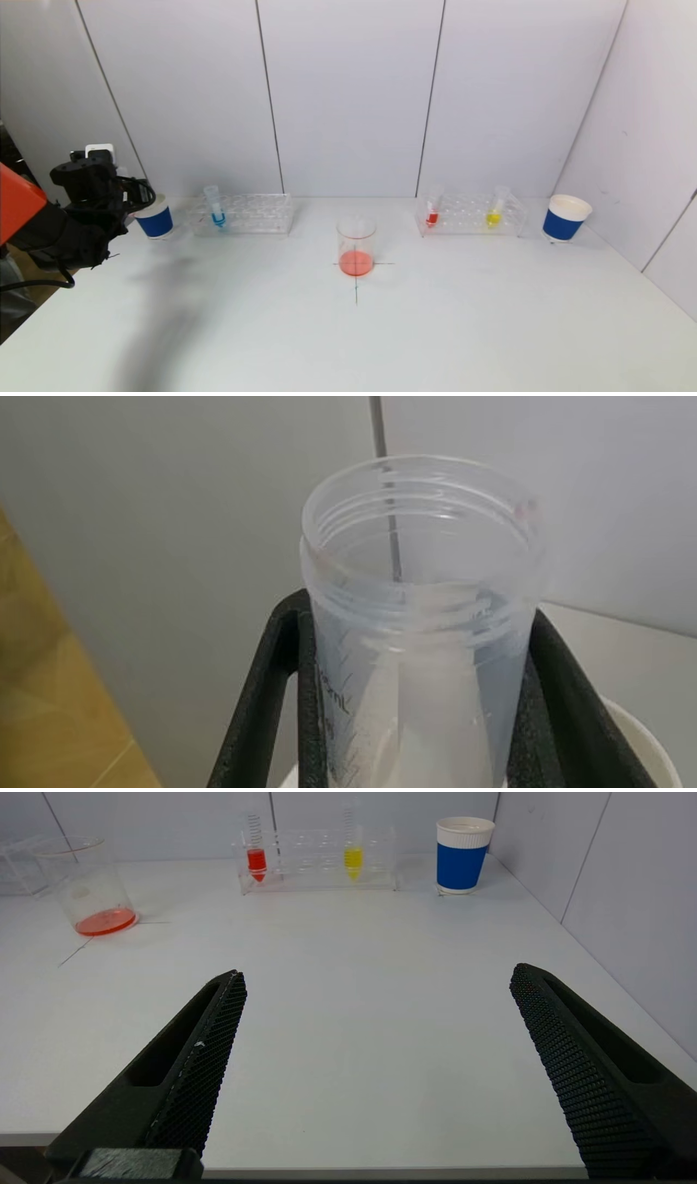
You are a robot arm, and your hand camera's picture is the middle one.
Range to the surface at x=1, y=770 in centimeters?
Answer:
135.9 cm
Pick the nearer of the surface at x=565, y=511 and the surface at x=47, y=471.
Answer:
the surface at x=565, y=511
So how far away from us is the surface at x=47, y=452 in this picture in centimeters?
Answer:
57.3 cm
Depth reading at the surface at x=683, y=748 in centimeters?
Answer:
29.5 cm
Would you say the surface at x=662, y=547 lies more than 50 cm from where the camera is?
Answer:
no
